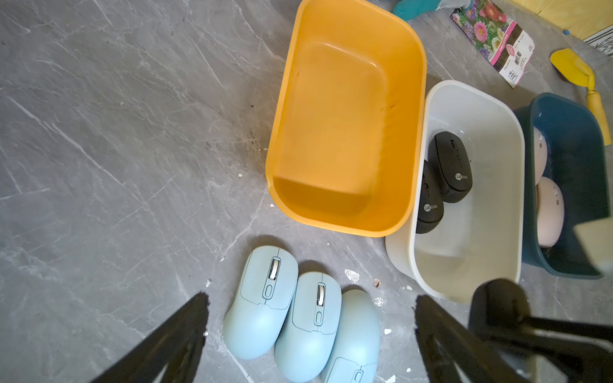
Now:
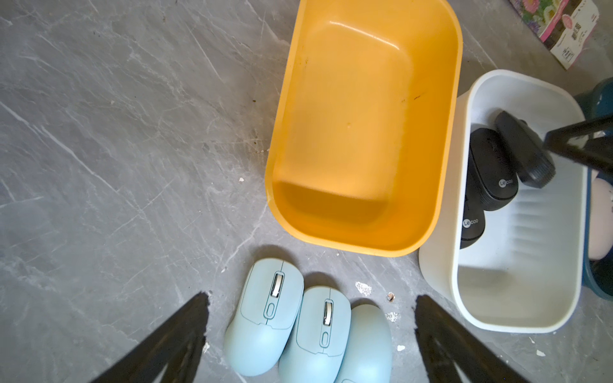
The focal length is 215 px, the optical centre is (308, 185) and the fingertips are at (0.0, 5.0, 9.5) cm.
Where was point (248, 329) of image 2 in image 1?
[247, 310]
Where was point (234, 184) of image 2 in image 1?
[233, 179]
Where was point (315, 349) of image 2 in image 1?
[310, 327]
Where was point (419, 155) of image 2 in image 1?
[394, 153]
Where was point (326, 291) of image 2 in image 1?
[319, 275]
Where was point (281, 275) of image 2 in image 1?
[278, 260]
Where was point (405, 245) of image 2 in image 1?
[387, 227]
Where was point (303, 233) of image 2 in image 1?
[300, 216]
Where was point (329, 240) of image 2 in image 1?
[323, 222]
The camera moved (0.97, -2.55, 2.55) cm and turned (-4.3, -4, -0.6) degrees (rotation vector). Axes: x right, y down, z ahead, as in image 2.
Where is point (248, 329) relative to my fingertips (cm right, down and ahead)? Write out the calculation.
In image 1: (247, 310)
Lens distortion: small
With the camera's turn undone = (247, 310) rotated by (4.3, 4, 0.6) degrees = (264, 287)
Parallax in y = 287 - 329 = -42 px
Pixels from centre = 287 - 185 = 102 px
Depth = (focal length * move down - pixels from centre * move ahead) / parallax = (215 * (-2.55) - 102 * 2.55) / (-42) = (-548.25 - 260.1) / (-42) = -808.35 / (-42) = 19.2 cm
Right of the camera ≈ -5.4 cm
Down from the camera ≈ 12.0 cm
Offset = (right, down, depth) - fingertips = (-5.4, 12.0, 19.2) - (0.0, 5.0, 9.5) = (-5.4, 7.0, 9.7) cm
Between the fingers? no
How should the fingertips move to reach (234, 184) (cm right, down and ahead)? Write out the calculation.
In image 1: (233, 179)
Lens distortion: small
With the camera's turn undone = (233, 179) rotated by (4.3, 4, 0.6) degrees = (249, 162)
Parallax in y = 162 - 184 = -22 px
Pixels from centre = 162 - 185 = -23 px
Depth = (focal length * move down - pixels from centre * move ahead) / parallax = (215 * (-2.55) - (-23) * 2.55) / (-22) = (-548.25 - (-58.65)) / (-22) = -489.6 / (-22) = 22.3 cm
Right of the camera = (x - centre x) * depth / focal length = (234 - 308) * 22.3 / 215 = -7.7 cm
Down from the camera = (y - centre y) * depth / focal length = (184 - 185) * 22.3 / 215 = -0.1 cm
Offset = (right, down, depth) - fingertips = (-7.7, -0.1, 22.3) - (0.0, 5.0, 9.5) = (-7.7, -5.1, 12.8) cm
Between the fingers? no
